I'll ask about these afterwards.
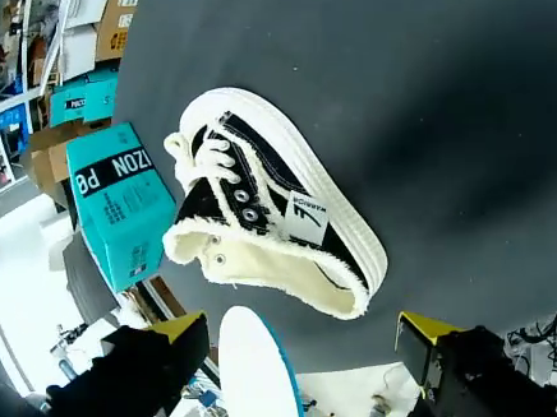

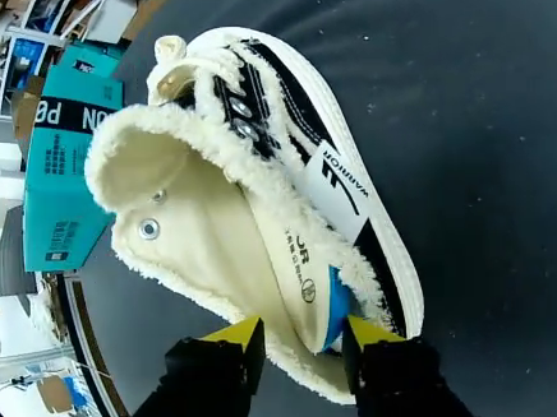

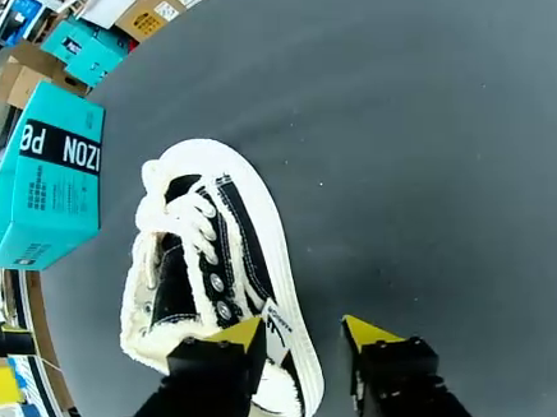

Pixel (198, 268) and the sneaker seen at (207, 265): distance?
0.7 centimetres
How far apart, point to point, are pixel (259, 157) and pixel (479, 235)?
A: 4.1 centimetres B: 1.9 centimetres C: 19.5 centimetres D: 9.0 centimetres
C: 19.5 centimetres
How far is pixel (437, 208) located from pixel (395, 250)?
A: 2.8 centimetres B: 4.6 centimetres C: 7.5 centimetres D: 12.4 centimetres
B: 4.6 centimetres
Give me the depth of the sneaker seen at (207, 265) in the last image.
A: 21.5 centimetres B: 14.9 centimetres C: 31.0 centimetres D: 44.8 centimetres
B: 14.9 centimetres
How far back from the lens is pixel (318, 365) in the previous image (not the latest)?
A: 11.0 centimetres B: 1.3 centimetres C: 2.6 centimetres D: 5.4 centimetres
A: 11.0 centimetres
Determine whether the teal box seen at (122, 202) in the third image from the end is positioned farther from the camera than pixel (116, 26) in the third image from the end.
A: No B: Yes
A: No
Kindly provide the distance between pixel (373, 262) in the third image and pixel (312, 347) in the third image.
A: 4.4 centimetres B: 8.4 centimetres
B: 8.4 centimetres
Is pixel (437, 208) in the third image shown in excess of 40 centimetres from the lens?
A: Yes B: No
B: No
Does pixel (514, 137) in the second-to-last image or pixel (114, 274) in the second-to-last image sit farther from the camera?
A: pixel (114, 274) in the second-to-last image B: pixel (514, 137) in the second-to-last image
A: pixel (114, 274) in the second-to-last image
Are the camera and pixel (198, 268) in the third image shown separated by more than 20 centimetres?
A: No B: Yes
A: No
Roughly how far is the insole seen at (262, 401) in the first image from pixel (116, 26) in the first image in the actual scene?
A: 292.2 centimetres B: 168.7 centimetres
B: 168.7 centimetres
